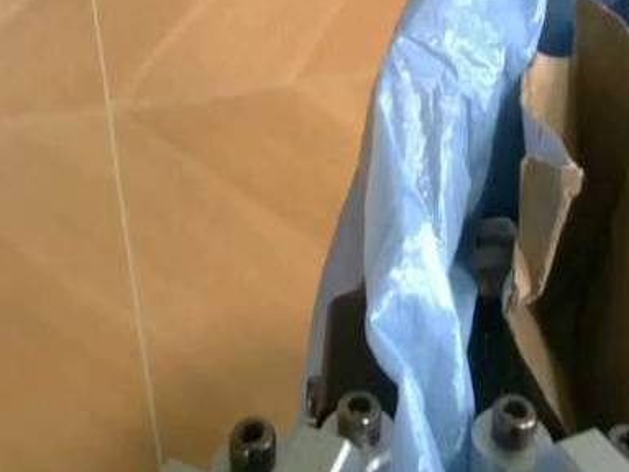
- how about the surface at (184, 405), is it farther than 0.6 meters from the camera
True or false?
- False
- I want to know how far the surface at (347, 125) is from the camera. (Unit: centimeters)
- 63.8 centimeters
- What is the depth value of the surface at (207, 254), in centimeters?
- 52.9 centimeters
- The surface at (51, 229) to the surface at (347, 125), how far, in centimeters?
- 32.2 centimeters
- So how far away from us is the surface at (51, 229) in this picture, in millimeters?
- 515 millimeters
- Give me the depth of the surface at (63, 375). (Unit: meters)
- 0.441 meters
